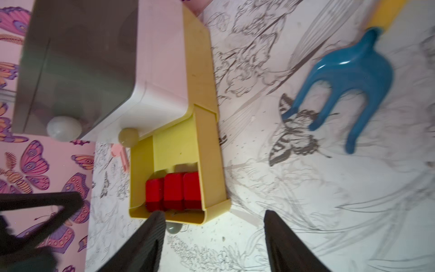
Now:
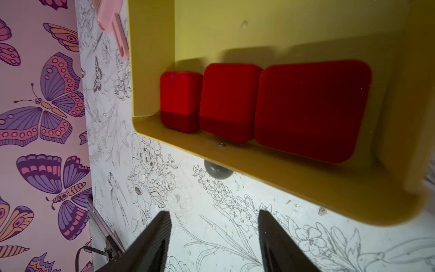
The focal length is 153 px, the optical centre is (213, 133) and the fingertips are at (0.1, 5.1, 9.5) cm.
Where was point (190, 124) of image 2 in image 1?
[159, 206]
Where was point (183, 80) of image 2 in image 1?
[156, 183]
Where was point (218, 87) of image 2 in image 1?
[169, 184]
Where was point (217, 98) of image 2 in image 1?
[169, 190]
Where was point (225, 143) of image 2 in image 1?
[176, 212]
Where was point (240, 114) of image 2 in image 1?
[178, 195]
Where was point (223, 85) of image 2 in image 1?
[171, 183]
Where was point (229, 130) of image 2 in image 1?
[175, 204]
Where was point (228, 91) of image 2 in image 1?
[173, 185]
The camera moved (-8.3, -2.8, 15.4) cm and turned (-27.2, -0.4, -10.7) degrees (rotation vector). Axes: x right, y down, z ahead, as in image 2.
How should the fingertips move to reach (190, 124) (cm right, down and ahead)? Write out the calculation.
Same point in image 1: (159, 206)
Lens distortion: small
With the camera's turn undone = (159, 206) rotated by (27.2, 0.4, 10.7) degrees = (160, 119)
Shift in x = 160 - 190 = -30 px
Pixels from centre = 160 - 213 = -53 px
Depth = (focal length * move right - pixels from centre * move ahead) / shift = (153 * (-8.3) - (-53) * 15.4) / (-30) = (-1269.9 - (-816.2)) / (-30) = -453.7 / (-30) = 15.1 cm
Right of the camera = (x - centre x) * depth / focal length = (190 - 213) * 15.1 / 153 = -2.3 cm
Down from the camera = (y - centre y) * depth / focal length = (124 - 133) * 15.1 / 153 = -0.9 cm
From the fingertips = (right, down, depth) - fingertips = (-2.3, -0.9, 15.1) - (0.1, 5.1, 9.5) = (-2.4, -6.0, 5.6) cm
Would the fingertips close on that exact spot? no
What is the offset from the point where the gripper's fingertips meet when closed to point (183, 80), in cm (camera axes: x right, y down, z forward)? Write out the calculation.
Same point in image 1: (156, 183)
Lens distortion: small
With the camera's turn undone = (156, 183) rotated by (27.2, 0.4, 10.7) degrees = (157, 98)
Shift in x = 157 - 183 = -26 px
Pixels from centre = 157 - 213 = -56 px
Depth = (focal length * move right - pixels from centre * move ahead) / shift = (153 * (-8.3) - (-56) * 15.4) / (-26) = (-1269.9 - (-862.4)) / (-26) = -407.5 / (-26) = 15.7 cm
Right of the camera: about -3.1 cm
Down from the camera: about -5.1 cm
From the fingertips = (right, down, depth) - fingertips = (-3.1, -5.1, 15.7) - (0.1, 5.1, 9.5) = (-3.2, -10.2, 6.2) cm
Would the fingertips close on that exact spot? no
